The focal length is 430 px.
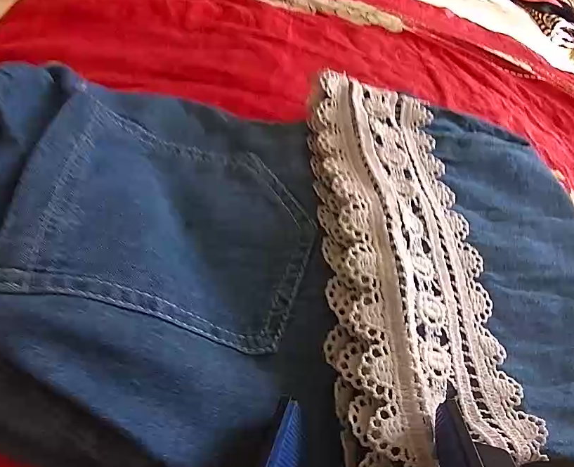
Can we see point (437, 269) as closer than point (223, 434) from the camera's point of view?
No

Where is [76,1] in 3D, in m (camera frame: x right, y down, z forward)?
(-0.178, -0.193, 0.286)

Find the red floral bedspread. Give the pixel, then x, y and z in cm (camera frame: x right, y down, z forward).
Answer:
(246, 39), at (-3.6, -14.7, 30.5)

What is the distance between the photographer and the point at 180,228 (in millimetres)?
161

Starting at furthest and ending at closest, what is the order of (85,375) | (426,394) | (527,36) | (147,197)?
(527,36)
(147,197)
(426,394)
(85,375)

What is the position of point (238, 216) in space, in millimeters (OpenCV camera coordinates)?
(-19, -7, 171)

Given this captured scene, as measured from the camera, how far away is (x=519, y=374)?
15.0 cm

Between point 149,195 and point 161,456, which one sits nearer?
point 161,456

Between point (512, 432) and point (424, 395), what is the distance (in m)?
0.038

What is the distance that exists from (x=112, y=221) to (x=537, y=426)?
6.42 inches

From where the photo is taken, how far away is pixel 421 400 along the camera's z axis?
4.65 inches

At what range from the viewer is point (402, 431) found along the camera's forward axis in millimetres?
111

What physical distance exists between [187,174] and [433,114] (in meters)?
0.143

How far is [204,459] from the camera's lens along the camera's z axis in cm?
10.6

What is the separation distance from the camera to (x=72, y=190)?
0.132 metres

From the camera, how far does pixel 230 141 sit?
20.6cm

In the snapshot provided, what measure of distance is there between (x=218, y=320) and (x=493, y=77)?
1.402 feet

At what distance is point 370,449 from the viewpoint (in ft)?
0.363
